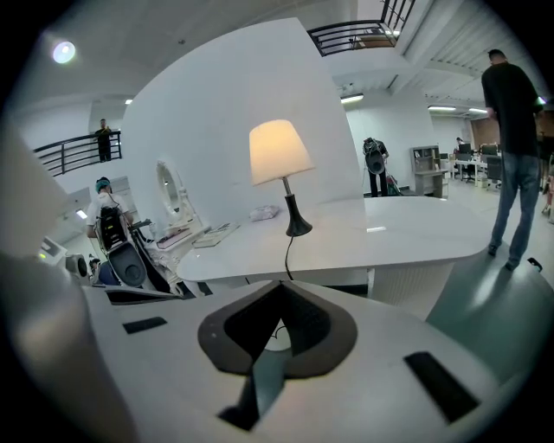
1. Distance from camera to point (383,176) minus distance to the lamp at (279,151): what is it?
about 1.906 meters
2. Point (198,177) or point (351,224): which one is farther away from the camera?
point (198,177)
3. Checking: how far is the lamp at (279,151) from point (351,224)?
about 0.303 meters
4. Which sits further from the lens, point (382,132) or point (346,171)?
point (382,132)
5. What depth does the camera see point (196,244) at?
about 0.616 meters
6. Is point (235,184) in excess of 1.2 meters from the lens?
nope
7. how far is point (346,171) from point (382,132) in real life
about 2.994 meters
